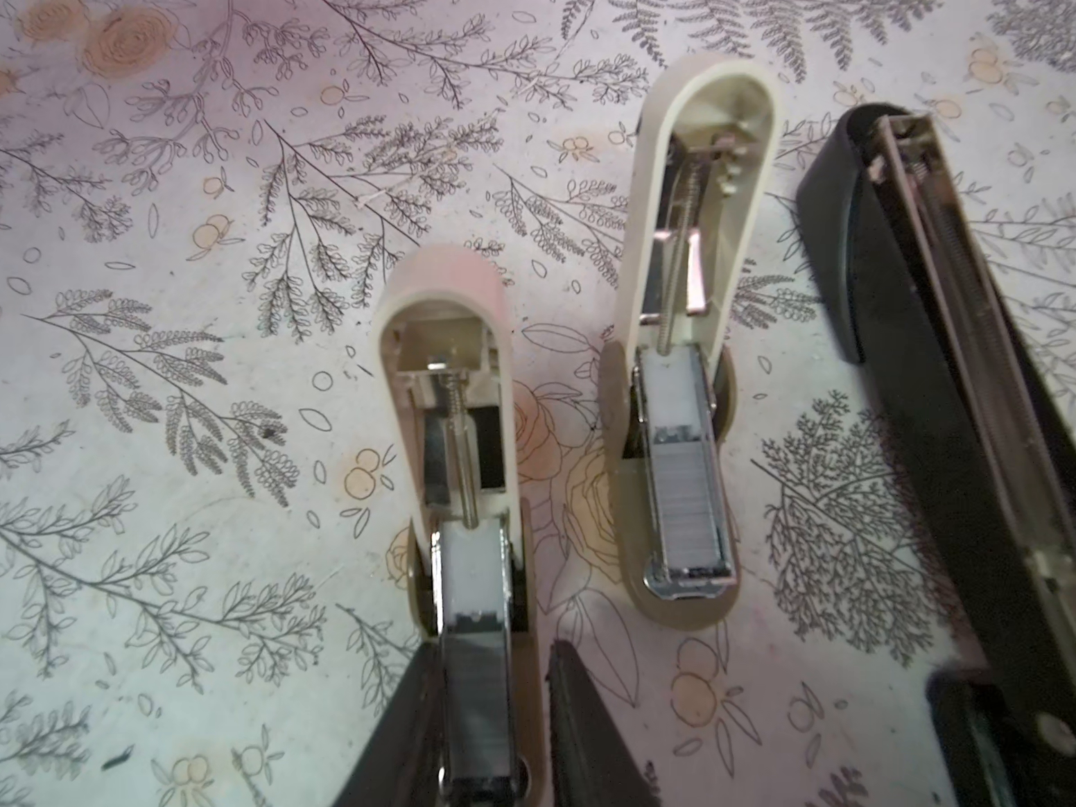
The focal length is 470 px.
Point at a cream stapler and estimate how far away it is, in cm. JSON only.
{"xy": [710, 123], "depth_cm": 8.4}
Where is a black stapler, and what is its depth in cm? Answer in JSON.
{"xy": [992, 455], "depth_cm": 10.0}
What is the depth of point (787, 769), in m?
0.105
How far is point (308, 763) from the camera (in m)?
0.109
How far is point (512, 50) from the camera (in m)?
0.182
